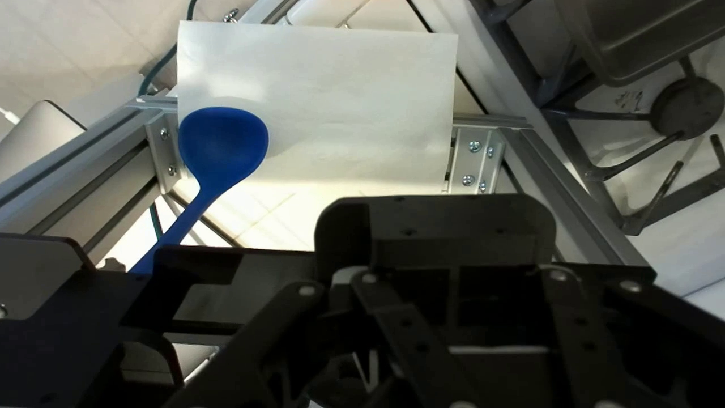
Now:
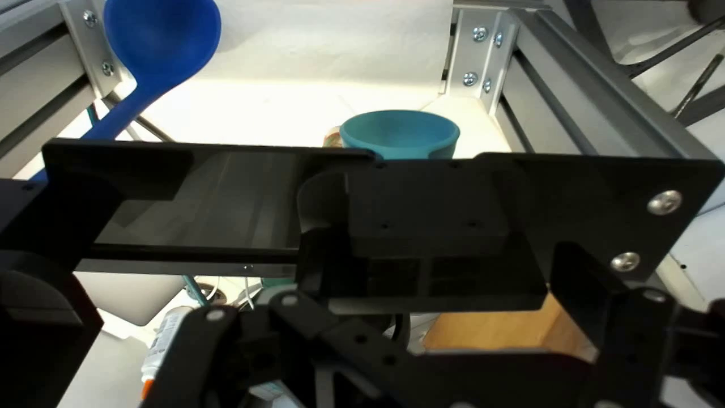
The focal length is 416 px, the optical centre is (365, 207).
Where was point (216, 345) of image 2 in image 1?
on the gripper
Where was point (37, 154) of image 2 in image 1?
[116, 242]
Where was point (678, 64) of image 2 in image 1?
[649, 165]
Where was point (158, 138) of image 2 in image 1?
[202, 222]
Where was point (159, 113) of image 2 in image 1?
hidden
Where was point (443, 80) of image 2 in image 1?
[445, 181]
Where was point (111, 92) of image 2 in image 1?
[172, 188]
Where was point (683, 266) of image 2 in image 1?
hidden
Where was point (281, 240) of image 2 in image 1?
hidden
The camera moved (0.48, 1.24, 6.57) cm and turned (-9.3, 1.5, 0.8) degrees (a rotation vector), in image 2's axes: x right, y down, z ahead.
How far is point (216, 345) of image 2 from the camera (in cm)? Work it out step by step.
Match in image 1: it moves with the camera, so can't triangulate
Depth ≈ 9.5 cm
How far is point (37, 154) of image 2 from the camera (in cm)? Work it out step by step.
Match in image 1: (116, 242)
Lens distortion: small
Without the rotation = (116, 242) rotated by (9.3, -1.5, -0.8) degrees = (101, 178)
Shift in x = 101 − 37 = 64 px
Pixels from centre = 101 − 365 = -264 px
Depth = (focal length × move right − pixels from centre × move ahead) / shift = (416 × 0.48 − (-264) × 6.57) / 64 = (199.68 − (-1734.48)) / 64 = 1934.16 / 64 = 30.2 cm
